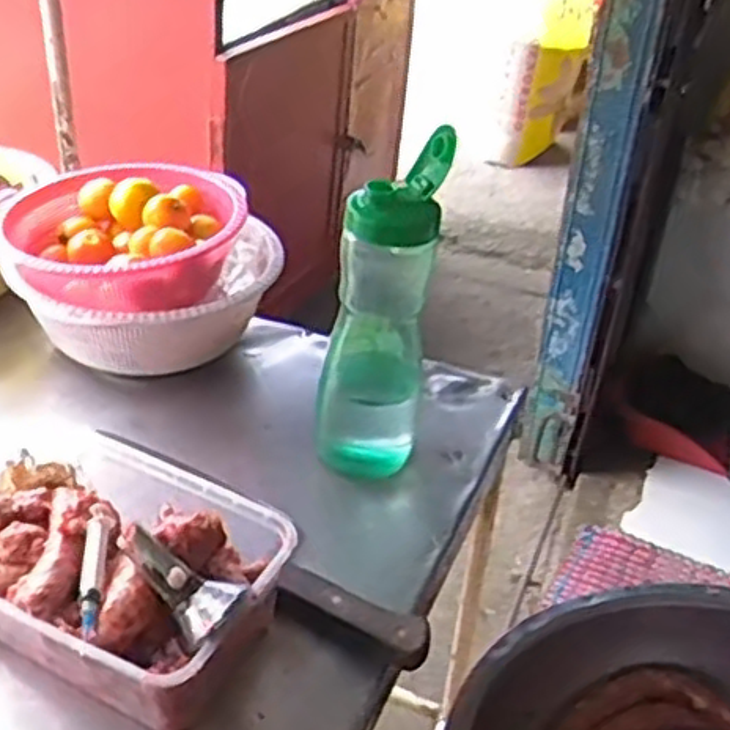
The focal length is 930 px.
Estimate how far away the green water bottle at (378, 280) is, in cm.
76.8
